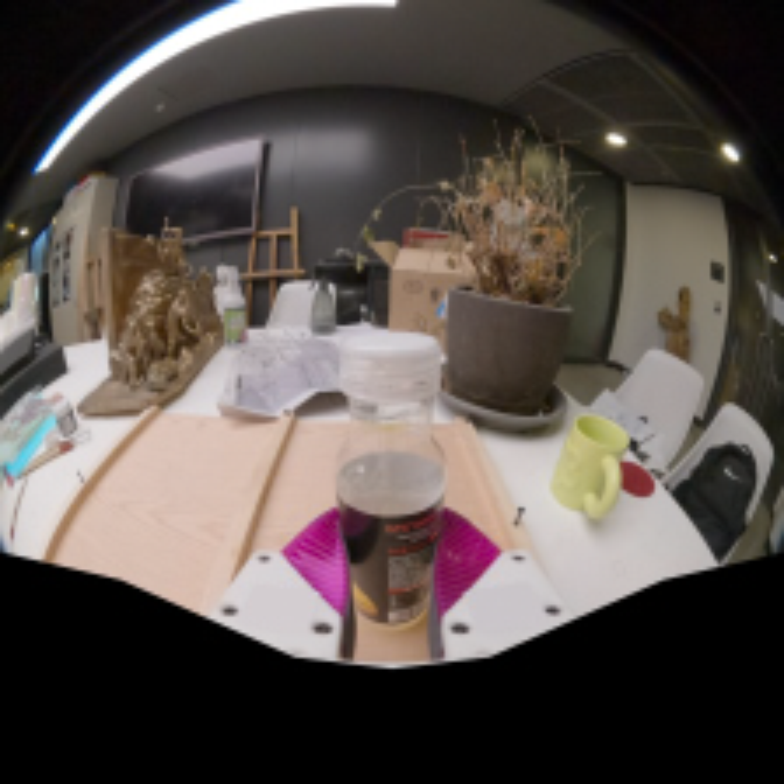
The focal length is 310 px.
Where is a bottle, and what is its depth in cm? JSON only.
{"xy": [390, 467], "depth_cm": 10.0}
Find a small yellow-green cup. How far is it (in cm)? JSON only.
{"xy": [586, 477], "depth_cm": 28.7}
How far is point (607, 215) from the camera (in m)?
2.49
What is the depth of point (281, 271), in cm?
214.0
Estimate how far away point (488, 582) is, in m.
0.08
